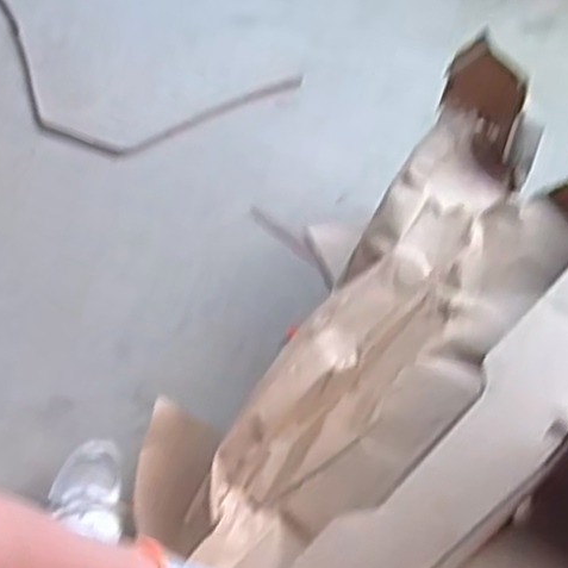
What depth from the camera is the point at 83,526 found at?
2.401 feet

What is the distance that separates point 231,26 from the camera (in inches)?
54.09

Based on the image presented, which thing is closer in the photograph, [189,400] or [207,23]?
[189,400]

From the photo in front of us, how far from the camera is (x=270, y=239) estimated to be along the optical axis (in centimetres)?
109.2

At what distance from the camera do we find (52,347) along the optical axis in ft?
3.111

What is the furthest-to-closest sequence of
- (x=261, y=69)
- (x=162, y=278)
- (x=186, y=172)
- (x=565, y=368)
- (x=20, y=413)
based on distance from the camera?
1. (x=261, y=69)
2. (x=186, y=172)
3. (x=162, y=278)
4. (x=20, y=413)
5. (x=565, y=368)

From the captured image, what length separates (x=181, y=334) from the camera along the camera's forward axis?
988 mm

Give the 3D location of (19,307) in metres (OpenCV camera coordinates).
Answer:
(-0.311, 0.028, 0.974)

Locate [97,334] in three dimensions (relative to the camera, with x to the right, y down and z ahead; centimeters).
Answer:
(-21.7, 5.8, 96.9)

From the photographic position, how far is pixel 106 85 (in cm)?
126.4

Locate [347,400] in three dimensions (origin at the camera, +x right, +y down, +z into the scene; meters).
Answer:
(0.060, 0.113, 0.829)

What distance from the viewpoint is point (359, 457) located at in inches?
30.16

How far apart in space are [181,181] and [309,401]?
0.455m

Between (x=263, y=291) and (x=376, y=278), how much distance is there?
0.670 feet

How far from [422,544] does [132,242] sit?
0.590 m

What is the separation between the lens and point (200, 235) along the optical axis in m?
1.093

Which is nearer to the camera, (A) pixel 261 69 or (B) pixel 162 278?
(B) pixel 162 278

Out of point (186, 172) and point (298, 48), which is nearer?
point (186, 172)

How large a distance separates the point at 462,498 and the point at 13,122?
2.798 feet

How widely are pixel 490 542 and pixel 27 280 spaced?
0.621m

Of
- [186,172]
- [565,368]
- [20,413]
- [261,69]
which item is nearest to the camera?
[565,368]

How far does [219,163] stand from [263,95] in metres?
0.157

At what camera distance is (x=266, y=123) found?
4.053 ft
